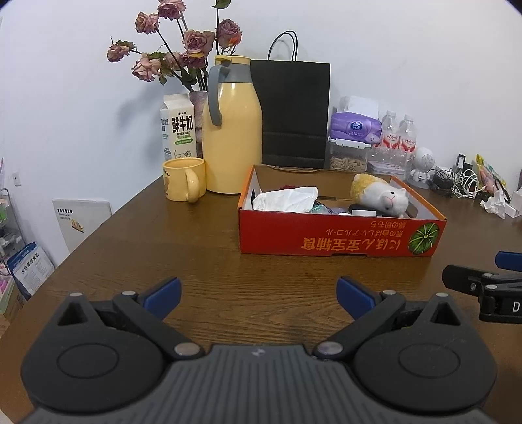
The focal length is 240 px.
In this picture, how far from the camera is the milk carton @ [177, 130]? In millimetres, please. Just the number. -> 559
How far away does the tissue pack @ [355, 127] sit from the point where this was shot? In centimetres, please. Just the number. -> 55
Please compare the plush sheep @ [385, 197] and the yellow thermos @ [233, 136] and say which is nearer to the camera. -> plush sheep
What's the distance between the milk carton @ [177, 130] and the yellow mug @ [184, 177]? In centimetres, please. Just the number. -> 17
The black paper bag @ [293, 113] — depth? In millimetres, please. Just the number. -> 587
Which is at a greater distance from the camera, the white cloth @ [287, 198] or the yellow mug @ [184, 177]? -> yellow mug
